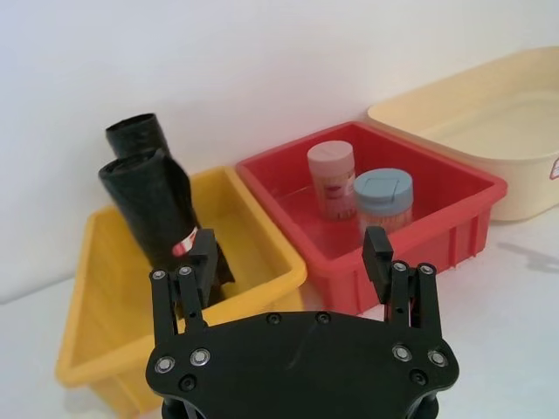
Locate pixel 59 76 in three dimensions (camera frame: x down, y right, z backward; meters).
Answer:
(-0.130, -0.212, -0.329)

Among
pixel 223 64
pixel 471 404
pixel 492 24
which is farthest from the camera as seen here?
pixel 492 24

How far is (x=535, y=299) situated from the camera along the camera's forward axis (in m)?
0.28

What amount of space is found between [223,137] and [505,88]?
0.49m

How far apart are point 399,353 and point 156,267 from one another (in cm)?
22.2

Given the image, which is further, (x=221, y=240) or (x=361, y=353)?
(x=221, y=240)

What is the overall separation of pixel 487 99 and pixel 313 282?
0.48 meters

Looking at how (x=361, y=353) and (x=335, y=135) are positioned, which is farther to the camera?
(x=335, y=135)

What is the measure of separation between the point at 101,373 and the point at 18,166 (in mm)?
264

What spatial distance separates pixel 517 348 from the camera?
252 mm

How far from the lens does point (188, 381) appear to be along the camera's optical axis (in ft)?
0.33

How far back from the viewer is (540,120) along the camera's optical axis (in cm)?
52.7

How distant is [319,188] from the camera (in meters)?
0.40

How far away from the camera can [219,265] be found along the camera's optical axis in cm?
33.1

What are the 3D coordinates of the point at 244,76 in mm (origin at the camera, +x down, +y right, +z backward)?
(-157, -39, -401)

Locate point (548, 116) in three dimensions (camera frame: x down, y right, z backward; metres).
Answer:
(-0.147, 0.420, -0.531)

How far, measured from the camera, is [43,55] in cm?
31.6

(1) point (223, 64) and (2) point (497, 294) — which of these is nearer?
(2) point (497, 294)

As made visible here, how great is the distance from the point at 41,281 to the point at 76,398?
203 mm

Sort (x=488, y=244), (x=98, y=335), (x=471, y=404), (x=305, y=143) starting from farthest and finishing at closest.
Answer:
1. (x=305, y=143)
2. (x=488, y=244)
3. (x=98, y=335)
4. (x=471, y=404)

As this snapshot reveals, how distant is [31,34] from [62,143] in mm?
105

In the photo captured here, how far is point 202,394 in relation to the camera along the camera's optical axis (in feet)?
0.31

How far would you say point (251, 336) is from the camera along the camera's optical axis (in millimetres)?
110
